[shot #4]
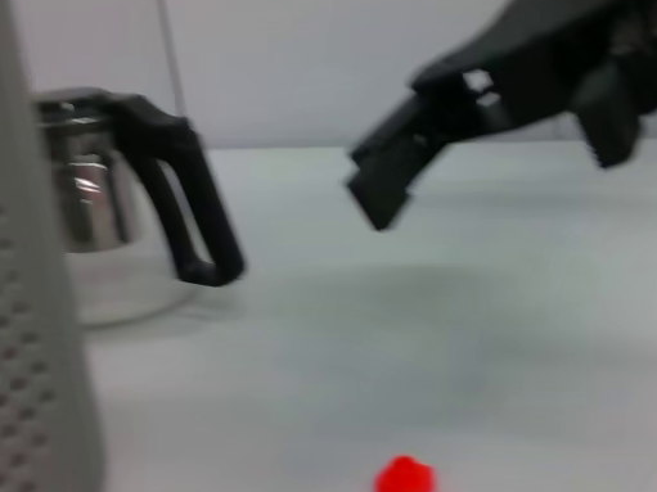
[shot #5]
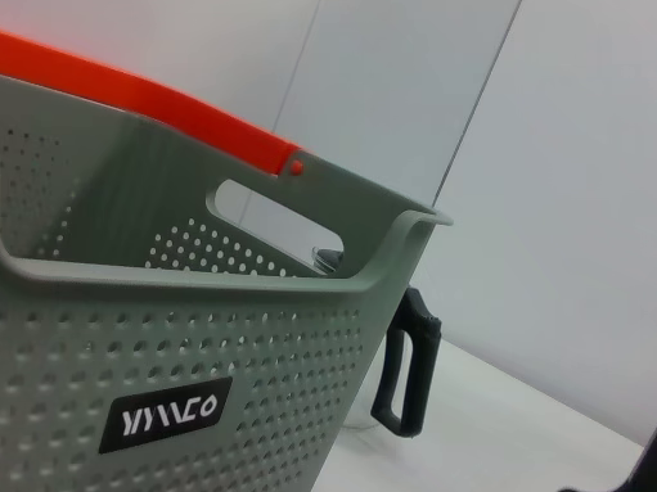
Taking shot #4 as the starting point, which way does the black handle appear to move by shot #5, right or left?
Right.
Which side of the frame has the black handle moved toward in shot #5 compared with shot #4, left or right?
Right.
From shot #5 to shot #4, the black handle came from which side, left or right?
Right.
